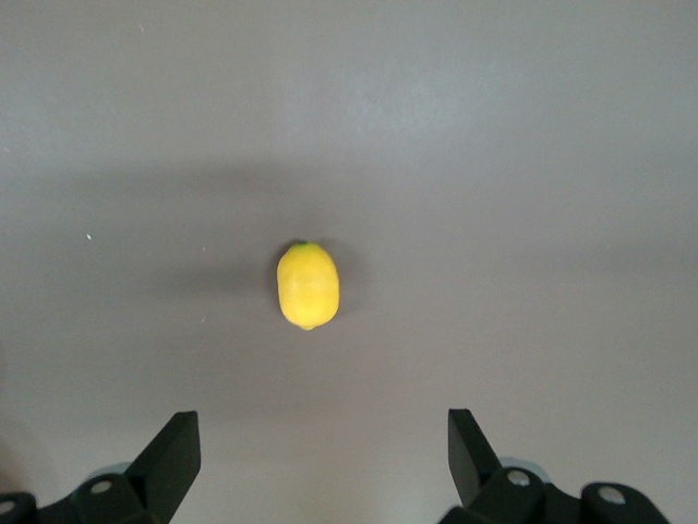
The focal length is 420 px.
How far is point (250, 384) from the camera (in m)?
0.494
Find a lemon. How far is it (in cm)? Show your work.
Position in the image: (307, 272)
Opposite edges: (308, 242), (308, 329)
Apparent span = 329 − 242 = 87 px
Physical span ≈ 8.6 cm
Distance = focal length × physical span ÷ apparent span = 420 × 8.6 ÷ 87 = 41.5 cm
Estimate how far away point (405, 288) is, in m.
0.469
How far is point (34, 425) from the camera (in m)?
0.495
